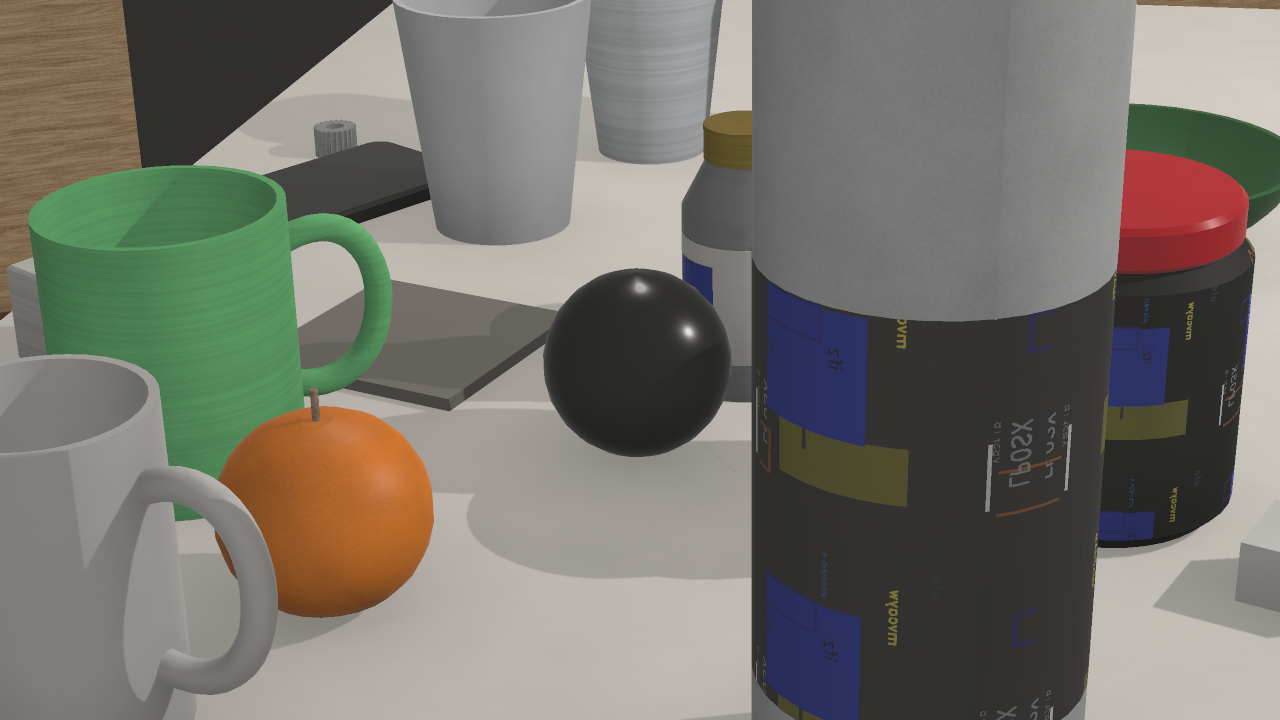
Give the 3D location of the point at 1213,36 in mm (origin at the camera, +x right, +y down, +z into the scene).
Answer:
(333, -188, 1273)

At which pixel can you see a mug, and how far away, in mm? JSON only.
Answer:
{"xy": [108, 551], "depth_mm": 582}

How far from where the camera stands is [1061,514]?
52.3 centimetres

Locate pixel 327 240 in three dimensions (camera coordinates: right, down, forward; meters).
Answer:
(-0.110, -0.042, 0.770)

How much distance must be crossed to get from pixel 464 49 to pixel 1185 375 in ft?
1.231

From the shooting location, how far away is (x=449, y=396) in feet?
2.694

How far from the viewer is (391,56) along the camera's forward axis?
1269mm

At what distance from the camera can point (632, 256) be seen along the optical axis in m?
0.966

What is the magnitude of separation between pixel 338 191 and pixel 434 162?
73 mm

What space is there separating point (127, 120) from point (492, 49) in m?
2.560

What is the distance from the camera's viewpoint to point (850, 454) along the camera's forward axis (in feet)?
1.679

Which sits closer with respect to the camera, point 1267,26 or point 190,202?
point 190,202

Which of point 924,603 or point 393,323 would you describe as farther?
point 393,323

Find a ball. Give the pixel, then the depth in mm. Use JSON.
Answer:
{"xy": [637, 362], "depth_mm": 743}

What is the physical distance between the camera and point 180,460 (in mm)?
736

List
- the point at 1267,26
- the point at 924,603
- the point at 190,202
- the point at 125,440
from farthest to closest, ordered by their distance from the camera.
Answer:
the point at 1267,26 > the point at 190,202 > the point at 125,440 > the point at 924,603

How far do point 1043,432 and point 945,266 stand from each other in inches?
2.01

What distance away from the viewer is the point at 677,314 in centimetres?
75.1

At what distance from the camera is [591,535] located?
72.9cm
